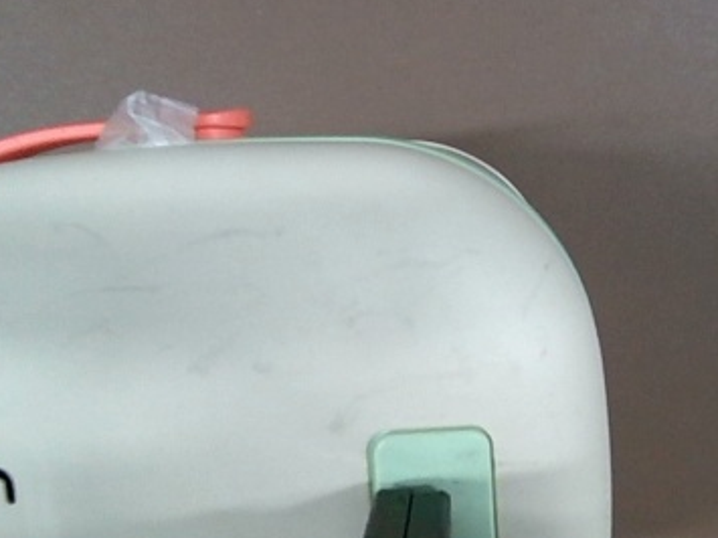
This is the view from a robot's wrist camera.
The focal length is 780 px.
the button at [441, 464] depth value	0.160 metres.
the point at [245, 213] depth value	0.161 metres.
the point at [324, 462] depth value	0.164 metres.
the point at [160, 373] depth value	0.166 metres.
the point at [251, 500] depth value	0.169 metres.
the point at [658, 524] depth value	0.341 metres.
